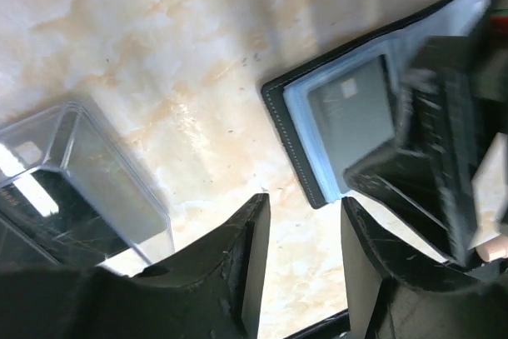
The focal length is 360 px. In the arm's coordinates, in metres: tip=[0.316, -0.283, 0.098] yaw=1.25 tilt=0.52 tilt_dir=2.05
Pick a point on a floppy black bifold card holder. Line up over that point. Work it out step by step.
Floppy black bifold card holder: at (273, 88)
Where the gripper would land: (252, 131)
Gap right in the image ≈ 0.011 m
Gap up in the image ≈ 0.027 m
Image right, in the arm's axes = (cos(yaw), sin(yaw)) = (cos(1.25), sin(1.25)) = (0.315, 0.949)
Image up, in the arm's axes = (-sin(yaw), cos(yaw)) = (-0.949, 0.315)
Move = gap right × image right + gap up × image up = 0.011 × (0.315, 0.949) + 0.027 × (-0.949, 0.315) = (-0.022, 0.019) m
Target = tip + move = (0.316, -0.283) + (-0.022, 0.019) = (0.294, -0.264) m
Distance to move = √((-0.022)² + 0.019²) = 0.029 m
Lined up already (within 0.02 m)? 0.029 ≥ 0.02, so no
